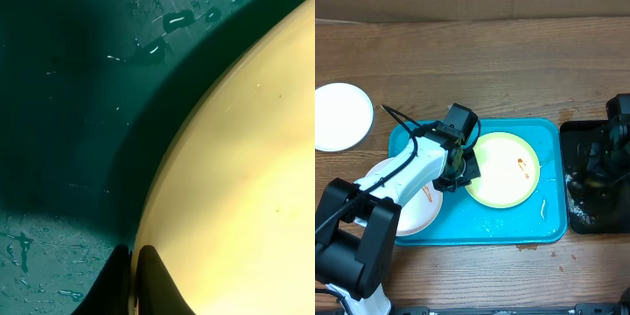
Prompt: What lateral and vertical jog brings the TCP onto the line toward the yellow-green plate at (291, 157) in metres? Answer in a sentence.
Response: Go 0.056 m to the right and 0.029 m up.

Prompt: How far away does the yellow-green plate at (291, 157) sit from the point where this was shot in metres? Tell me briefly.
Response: Looks like 0.100 m.

